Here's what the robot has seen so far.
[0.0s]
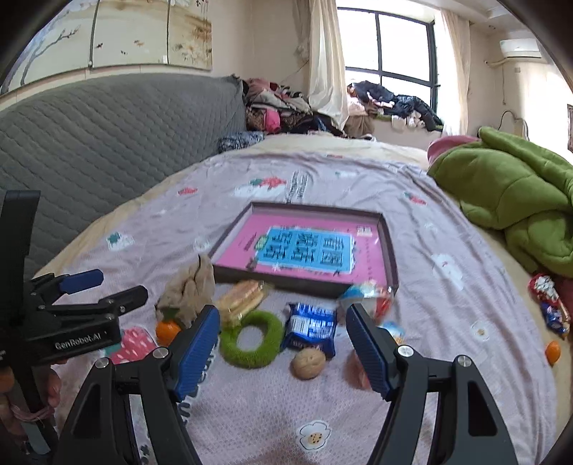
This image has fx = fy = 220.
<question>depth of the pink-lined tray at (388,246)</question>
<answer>Somewhere near 36.1 cm.</answer>
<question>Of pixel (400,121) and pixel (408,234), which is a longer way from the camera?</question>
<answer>That's pixel (400,121).</answer>
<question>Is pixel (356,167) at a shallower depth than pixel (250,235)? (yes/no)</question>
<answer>no</answer>
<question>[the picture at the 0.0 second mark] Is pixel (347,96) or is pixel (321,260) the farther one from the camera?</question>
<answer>Pixel (347,96) sits farther back.</answer>
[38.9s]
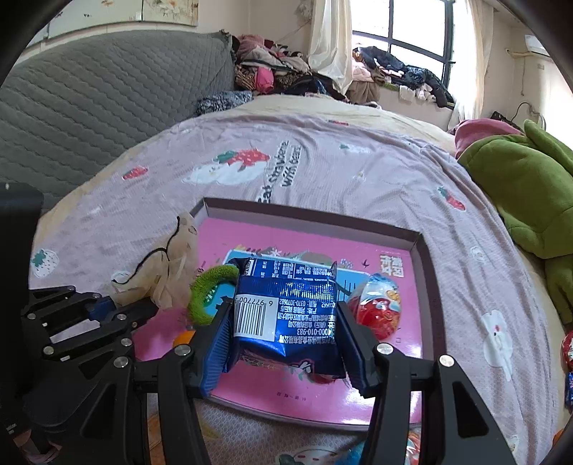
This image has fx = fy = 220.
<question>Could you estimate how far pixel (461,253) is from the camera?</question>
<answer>25.3 cm from the camera.</answer>
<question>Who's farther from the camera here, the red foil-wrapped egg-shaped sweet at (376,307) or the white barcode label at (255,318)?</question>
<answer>The red foil-wrapped egg-shaped sweet is more distant.</answer>
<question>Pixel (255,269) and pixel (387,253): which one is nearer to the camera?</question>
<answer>Looks like pixel (255,269).</answer>
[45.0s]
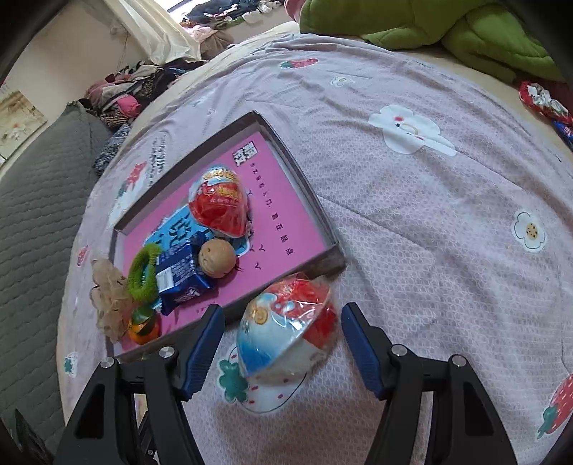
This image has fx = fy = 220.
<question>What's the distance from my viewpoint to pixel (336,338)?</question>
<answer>About 12.9 cm.</answer>
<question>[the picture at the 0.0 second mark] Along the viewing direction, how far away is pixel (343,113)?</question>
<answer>Looks like 204.5 cm.</answer>
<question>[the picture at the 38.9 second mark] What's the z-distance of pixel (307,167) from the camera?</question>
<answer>Maybe 39.7 cm.</answer>
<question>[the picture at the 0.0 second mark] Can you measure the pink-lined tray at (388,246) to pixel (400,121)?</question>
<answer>I get 265.8 cm.</answer>
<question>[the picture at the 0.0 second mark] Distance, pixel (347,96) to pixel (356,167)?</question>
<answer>I get 198.8 cm.</answer>
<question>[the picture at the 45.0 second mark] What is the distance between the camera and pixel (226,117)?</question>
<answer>32.1 cm from the camera.</answer>
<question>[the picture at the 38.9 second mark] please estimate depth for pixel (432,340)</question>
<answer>About 16.4 cm.</answer>
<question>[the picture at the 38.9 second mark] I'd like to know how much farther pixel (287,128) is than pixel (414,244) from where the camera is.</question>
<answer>It's 32.0 cm farther away.</answer>
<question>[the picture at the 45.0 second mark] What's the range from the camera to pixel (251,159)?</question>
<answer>23.6 cm or so.</answer>
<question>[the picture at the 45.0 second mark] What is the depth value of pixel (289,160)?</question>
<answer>Around 18.7 cm.</answer>
